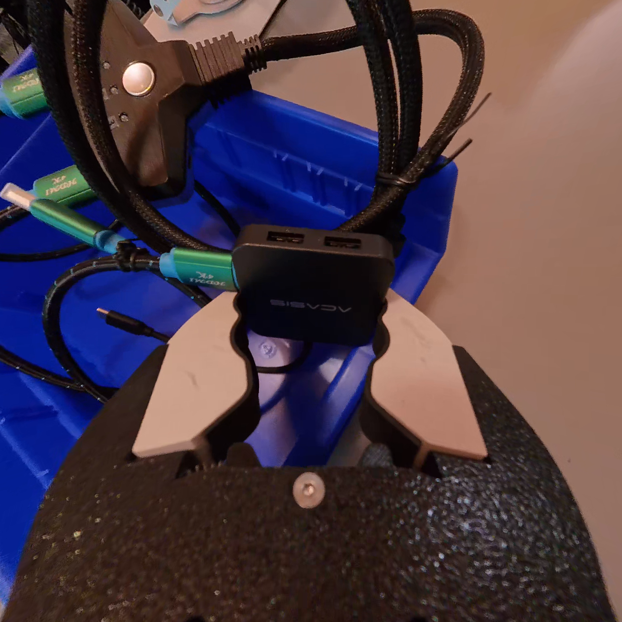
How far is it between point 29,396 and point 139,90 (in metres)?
0.180

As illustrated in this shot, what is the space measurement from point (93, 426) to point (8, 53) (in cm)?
230.7

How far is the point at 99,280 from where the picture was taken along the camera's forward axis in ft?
0.797

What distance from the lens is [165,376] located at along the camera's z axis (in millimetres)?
77

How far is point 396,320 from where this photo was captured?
100 mm

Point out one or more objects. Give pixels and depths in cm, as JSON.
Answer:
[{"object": "blue bin", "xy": [303, 151], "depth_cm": 13.6}, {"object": "small black switch", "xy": [314, 286], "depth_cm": 10.3}, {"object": "green HDMI plug", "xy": [201, 269], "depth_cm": 10.5}]

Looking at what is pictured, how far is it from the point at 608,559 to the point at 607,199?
0.221m

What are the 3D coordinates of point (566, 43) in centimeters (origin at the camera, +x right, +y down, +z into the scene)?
(21.5, -22.5, 22.0)

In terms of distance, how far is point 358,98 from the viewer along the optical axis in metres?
0.246

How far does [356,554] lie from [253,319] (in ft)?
0.312

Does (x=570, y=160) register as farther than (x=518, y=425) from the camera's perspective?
Yes

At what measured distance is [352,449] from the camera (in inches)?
6.81

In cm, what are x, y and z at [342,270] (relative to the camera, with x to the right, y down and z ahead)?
(1.2, -1.5, 9.6)

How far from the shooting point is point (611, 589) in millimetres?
135

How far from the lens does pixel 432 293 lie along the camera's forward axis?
19.0cm

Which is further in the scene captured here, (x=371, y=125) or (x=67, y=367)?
(x=371, y=125)

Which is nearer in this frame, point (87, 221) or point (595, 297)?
point (87, 221)

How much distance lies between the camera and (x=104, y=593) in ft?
0.124
